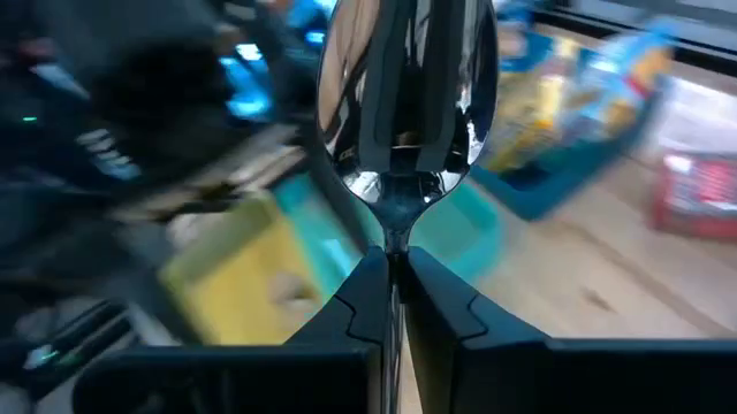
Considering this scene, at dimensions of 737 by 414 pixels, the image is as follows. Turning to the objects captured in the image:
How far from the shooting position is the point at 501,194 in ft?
1.29

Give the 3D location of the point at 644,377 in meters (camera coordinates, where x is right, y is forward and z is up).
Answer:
(0.027, 0.035, -0.016)

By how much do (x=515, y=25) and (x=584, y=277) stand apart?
0.31 metres

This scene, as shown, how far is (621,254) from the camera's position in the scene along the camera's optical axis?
13.33 inches

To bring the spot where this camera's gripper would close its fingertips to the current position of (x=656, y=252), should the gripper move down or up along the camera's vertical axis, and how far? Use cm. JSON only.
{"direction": "down", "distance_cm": 2.3}

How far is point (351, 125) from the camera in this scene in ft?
0.32

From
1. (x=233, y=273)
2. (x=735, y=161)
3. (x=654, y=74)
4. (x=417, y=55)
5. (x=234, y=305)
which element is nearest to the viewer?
(x=417, y=55)

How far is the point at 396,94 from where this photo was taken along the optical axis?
0.305 feet

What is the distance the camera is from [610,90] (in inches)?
12.75

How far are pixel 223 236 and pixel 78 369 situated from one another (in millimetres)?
334

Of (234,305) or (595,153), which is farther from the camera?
(234,305)

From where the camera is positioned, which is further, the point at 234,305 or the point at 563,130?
the point at 234,305

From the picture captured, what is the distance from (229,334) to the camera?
49.6 centimetres

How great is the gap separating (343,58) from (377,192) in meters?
0.04

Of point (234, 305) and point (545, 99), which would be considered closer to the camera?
point (545, 99)

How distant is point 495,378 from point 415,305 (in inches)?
1.50

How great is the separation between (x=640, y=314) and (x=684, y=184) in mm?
113

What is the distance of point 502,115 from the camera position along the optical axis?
41.4 centimetres

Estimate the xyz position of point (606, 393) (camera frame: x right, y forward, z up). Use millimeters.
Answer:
(23, 36, -18)

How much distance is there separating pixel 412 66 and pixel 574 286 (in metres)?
0.33

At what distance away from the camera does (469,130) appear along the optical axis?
0.323 feet

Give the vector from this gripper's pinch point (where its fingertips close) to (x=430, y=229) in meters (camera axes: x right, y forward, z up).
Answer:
(0.067, 0.340, -0.010)

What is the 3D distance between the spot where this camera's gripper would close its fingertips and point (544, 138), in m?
0.31

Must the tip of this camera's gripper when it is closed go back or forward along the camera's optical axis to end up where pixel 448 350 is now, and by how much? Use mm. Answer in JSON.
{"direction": "back", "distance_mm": 45}

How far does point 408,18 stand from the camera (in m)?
0.09

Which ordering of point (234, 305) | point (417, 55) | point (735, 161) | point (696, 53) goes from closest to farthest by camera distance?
point (417, 55) → point (735, 161) → point (696, 53) → point (234, 305)

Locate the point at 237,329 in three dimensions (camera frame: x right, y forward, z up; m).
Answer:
(-0.168, 0.494, -0.164)
